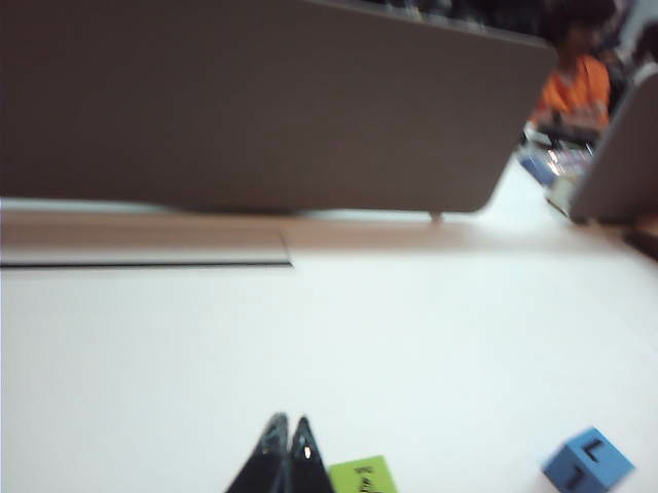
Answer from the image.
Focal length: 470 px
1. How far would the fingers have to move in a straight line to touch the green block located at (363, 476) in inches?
12.8
